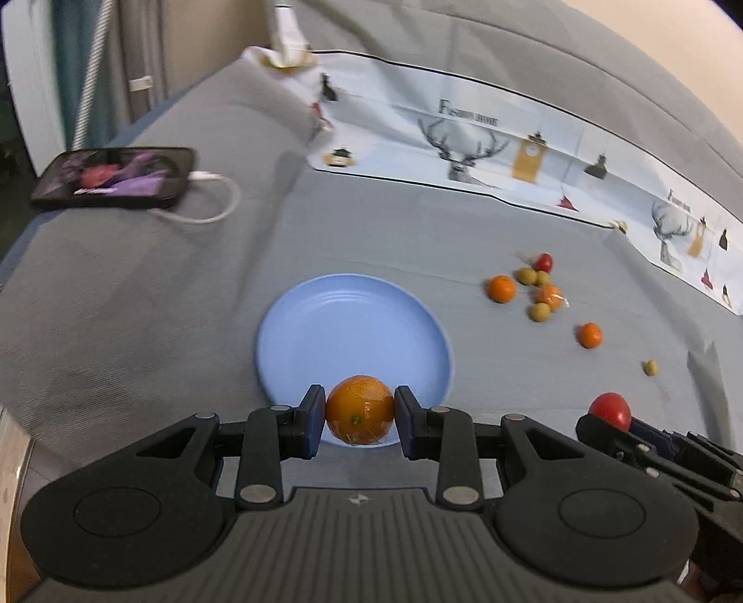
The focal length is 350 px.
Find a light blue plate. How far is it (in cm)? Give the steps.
Position in the image: (334, 327)
Opposite edges: (257, 339), (448, 341)
Apparent size = sqrt((448 - 257)^2 + (341 - 339)^2) = 191 px
Actual size: about 20.0 cm
Depth = focal length * actual size / apparent size = 350 * 20.0 / 191 = 36.6 cm
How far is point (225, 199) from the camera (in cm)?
27.4
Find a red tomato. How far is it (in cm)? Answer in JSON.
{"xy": [609, 407], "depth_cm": 16.5}
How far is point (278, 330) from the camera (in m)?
0.346
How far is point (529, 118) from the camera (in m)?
0.555
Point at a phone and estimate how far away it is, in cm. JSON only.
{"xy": [130, 176], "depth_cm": 22.6}
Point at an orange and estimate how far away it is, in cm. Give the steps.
Position in the image: (360, 407)
Opposite edges: (359, 375), (359, 444)
Apparent size = 444 - 375 = 69 px
Actual size: about 2.9 cm
Depth = focal length * actual size / apparent size = 350 * 2.9 / 69 = 14.7 cm
